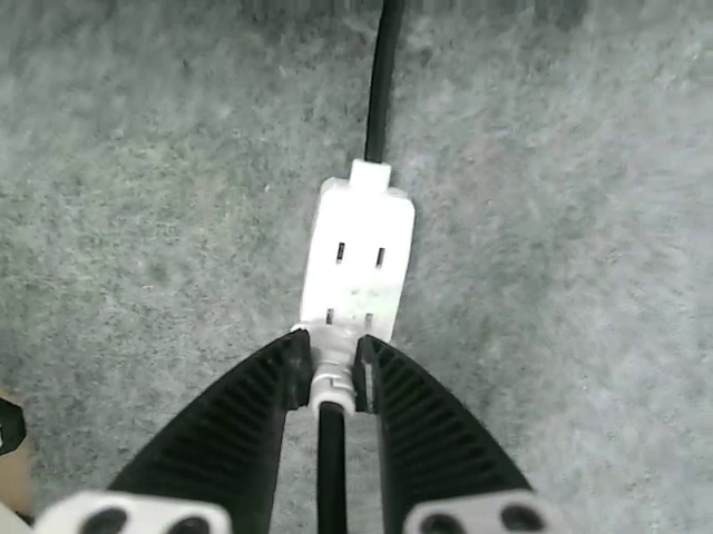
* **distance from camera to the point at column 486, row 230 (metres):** 0.172
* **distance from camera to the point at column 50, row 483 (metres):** 0.189
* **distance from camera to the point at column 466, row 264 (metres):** 0.176
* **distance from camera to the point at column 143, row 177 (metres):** 0.152
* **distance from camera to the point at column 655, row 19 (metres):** 0.151
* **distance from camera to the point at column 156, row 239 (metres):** 0.160
